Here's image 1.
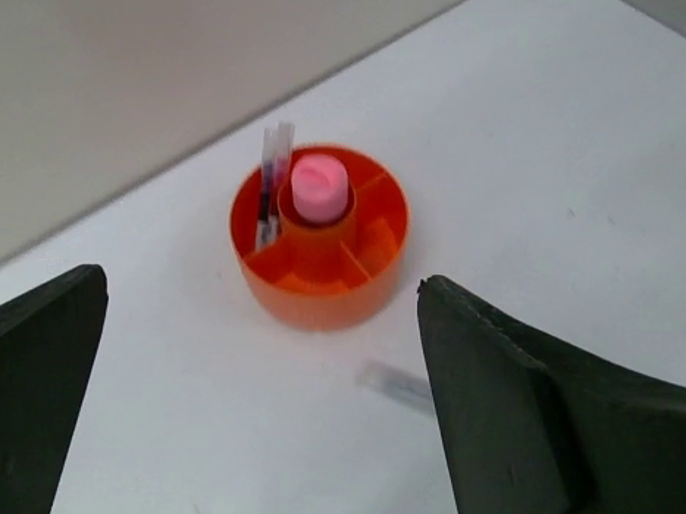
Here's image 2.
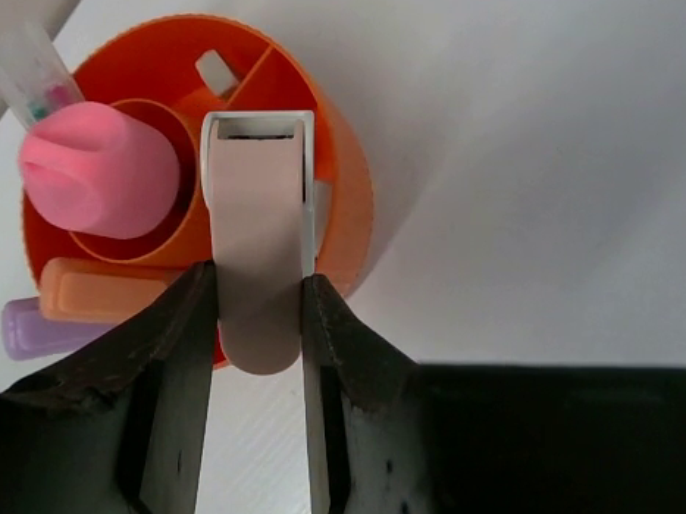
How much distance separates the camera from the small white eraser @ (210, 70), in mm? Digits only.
243
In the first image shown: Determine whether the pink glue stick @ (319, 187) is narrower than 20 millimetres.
nope
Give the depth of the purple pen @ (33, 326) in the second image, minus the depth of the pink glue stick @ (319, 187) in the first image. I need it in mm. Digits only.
-207
